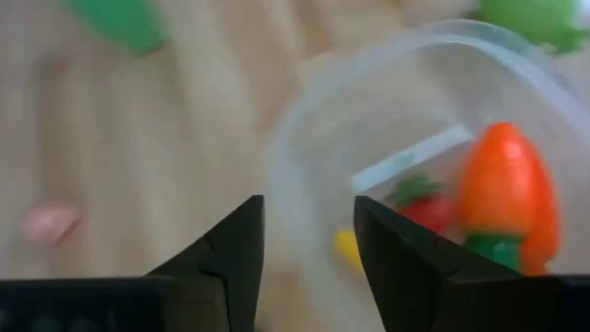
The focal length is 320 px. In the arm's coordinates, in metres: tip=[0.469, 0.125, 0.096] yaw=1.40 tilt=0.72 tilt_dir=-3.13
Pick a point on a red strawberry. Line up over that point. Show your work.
Red strawberry: pixel (428, 212)
Where the gripper would land: (328, 239)
Gap right in the image ≈ 0.058 m
Gap up in the image ≈ 0.013 m
Image right, in the arm's axes = (cos(yaw), sin(yaw)) = (cos(1.40), sin(1.40)) = (0.170, 0.985)
Image up, in the arm's axes = (-sin(yaw), cos(yaw)) = (-0.985, 0.170)
Move = gap right * image right + gap up * image up = 0.058 * (0.170, 0.985) + 0.013 * (-0.985, 0.170) = (-0.003, 0.059) m
Goal = tip + move = (0.469, 0.125) + (-0.003, 0.059) = (0.466, 0.184) m
Length of the move = sqrt((-0.003)^2 + 0.059^2) = 0.059 m
Lined up already (within 0.02 m)? 0.059 >= 0.02, so no
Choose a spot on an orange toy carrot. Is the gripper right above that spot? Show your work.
Orange toy carrot: pixel (501, 191)
Where the gripper would land: (328, 239)
Gap right in the image ≈ 0.089 m
Gap up in the image ≈ 0.018 m
Image right, in the arm's axes = (cos(yaw), sin(yaw)) = (cos(1.40), sin(1.40)) = (0.170, 0.985)
Image up, in the arm's axes = (-sin(yaw), cos(yaw)) = (-0.985, 0.170)
Move = gap right * image right + gap up * image up = 0.089 * (0.170, 0.985) + 0.018 * (-0.985, 0.170) = (-0.003, 0.091) m
Goal = tip + move = (0.469, 0.125) + (-0.003, 0.091) = (0.466, 0.216) m
Length of the move = sqrt((-0.003)^2 + 0.091^2) = 0.091 m
Lined up (within 0.02 m)? 0.091 >= 0.02, so no
